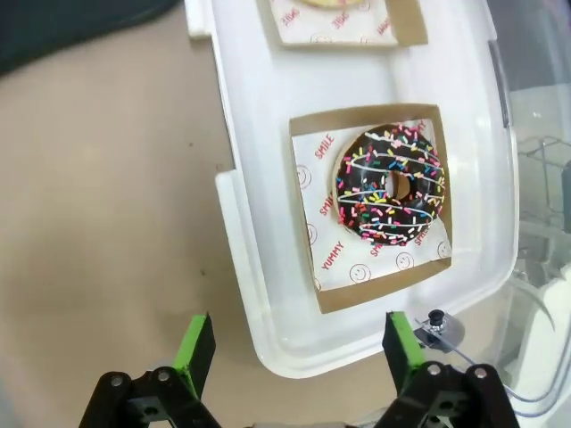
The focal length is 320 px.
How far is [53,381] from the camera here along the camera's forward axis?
0.219m

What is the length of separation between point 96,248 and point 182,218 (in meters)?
0.072

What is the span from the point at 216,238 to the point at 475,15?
1.136 feet

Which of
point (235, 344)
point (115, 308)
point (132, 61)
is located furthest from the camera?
point (235, 344)

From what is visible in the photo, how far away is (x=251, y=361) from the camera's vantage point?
0.262 m

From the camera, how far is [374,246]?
0.260m

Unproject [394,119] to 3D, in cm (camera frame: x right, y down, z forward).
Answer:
(8.3, -7.7, 22.7)

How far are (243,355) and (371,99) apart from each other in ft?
0.789

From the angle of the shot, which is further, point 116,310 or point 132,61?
point 116,310

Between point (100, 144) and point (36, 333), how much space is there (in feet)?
0.582

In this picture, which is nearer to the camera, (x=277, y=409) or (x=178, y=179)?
(x=178, y=179)

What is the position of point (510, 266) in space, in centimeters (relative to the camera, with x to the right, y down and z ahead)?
(25.5, 5.1, 30.0)

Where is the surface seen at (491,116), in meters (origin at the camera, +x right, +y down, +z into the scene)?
(0.215, -0.109, 0.276)

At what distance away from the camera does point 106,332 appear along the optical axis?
22.6 centimetres

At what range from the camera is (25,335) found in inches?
8.13

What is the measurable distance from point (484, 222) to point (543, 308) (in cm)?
25.1

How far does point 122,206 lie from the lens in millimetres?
216

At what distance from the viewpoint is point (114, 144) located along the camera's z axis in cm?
20.7

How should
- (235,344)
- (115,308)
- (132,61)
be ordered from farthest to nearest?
1. (235,344)
2. (115,308)
3. (132,61)

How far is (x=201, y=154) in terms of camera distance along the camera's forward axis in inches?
8.83

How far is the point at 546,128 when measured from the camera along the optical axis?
0.316 meters

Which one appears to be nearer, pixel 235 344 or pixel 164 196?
pixel 164 196

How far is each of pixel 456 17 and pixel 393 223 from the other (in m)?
0.236
